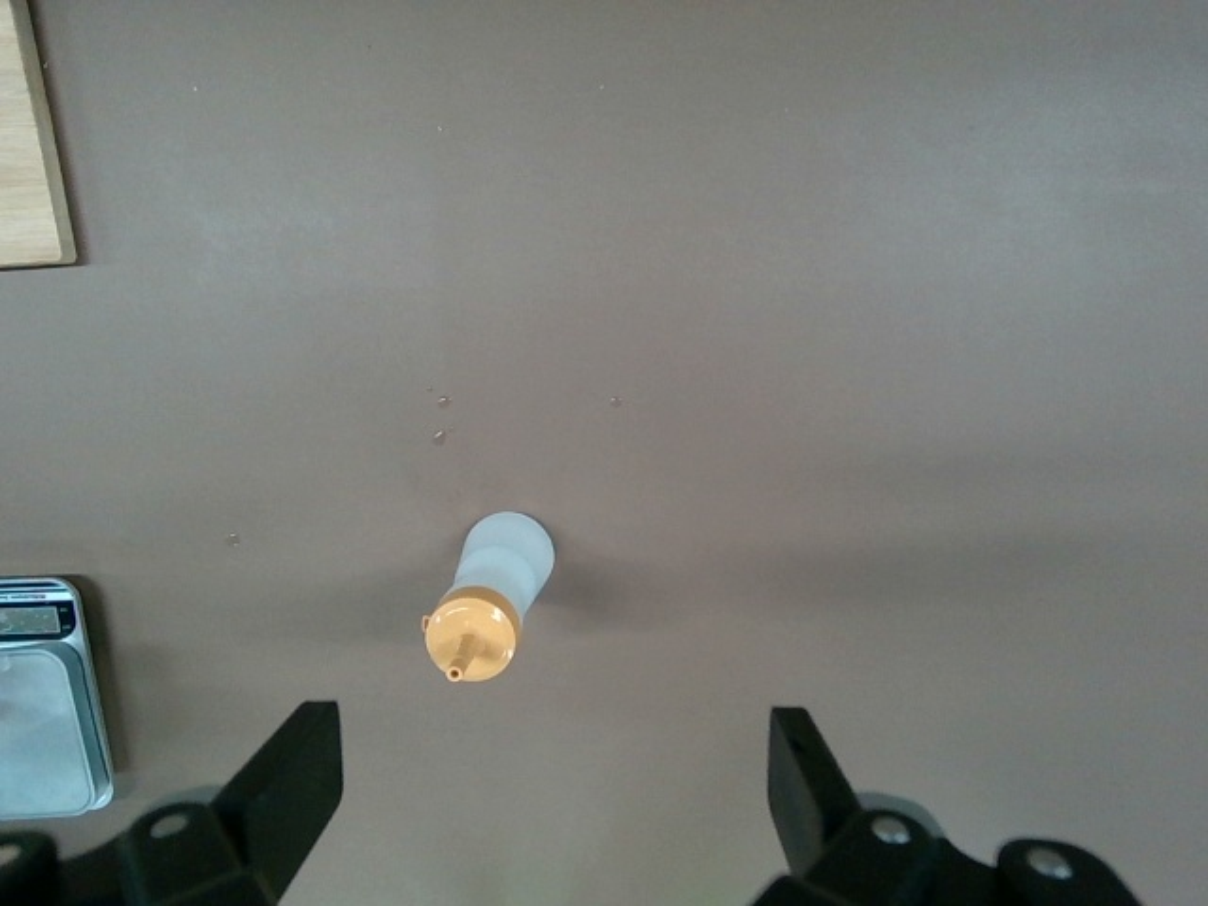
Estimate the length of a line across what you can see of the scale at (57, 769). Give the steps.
Real size: about 19.4 cm
Edge pixels: (56, 580), (56, 814)
Size in pixels = 814 - 580 = 234 px
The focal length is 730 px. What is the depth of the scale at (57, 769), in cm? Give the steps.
Distance from the camera = focal length * real size / size in pixels = 730 * 19.4 / 234 = 60.5 cm
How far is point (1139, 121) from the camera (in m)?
0.51
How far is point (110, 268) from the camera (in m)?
0.54
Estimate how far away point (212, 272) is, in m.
0.54
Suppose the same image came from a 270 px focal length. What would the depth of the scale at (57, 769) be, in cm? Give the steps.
Distance from the camera = focal length * real size / size in pixels = 270 * 19.4 / 234 = 22.4 cm
